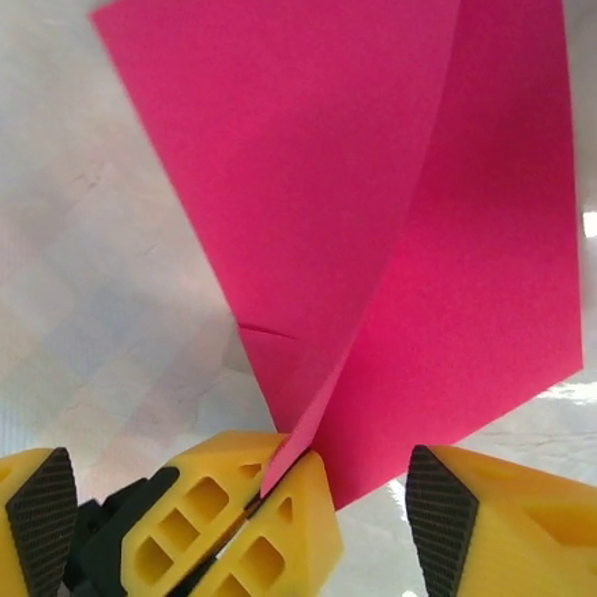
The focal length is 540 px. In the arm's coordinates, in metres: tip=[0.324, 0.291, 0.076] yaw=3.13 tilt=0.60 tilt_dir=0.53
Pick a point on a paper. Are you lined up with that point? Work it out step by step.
Paper: at (353, 106)
Going straight down, the gripper lands at: (364, 263)
Offset right in the image ≈ -0.008 m
Offset up in the image ≈ 0.039 m
Image right, in the arm's axes = (cos(yaw), sin(yaw)) = (cos(3.13), sin(3.13)) = (-1.000, 0.012)
Image up, in the arm's axes = (-sin(yaw), cos(yaw)) = (-0.012, -1.000)
Move = offset right × image right + offset up × image up = -0.008 × (-1.000, 0.012) + 0.039 × (-0.012, -1.000) = (0.008, -0.039) m
New position = tip + move = (0.324, 0.291) + (0.008, -0.039) = (0.332, 0.252) m
Distance to move = √(0.008² + (-0.039)²) = 0.040 m
Lined up (within 0.02 m)? 0.040 ≥ 0.02, so no
